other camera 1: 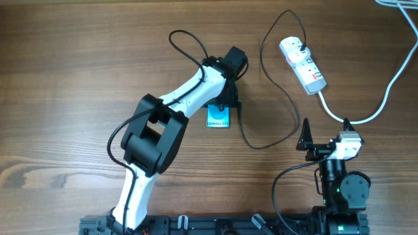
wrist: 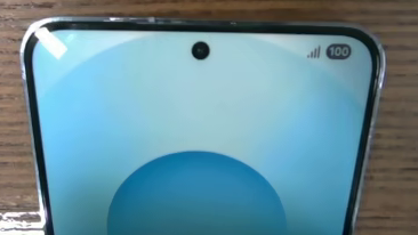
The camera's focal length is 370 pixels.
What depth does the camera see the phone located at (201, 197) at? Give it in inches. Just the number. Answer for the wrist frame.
3.1
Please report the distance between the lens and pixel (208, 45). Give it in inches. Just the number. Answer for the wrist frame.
2.8
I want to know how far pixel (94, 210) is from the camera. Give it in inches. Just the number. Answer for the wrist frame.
3.1
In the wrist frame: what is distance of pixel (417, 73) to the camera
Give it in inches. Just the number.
3.3
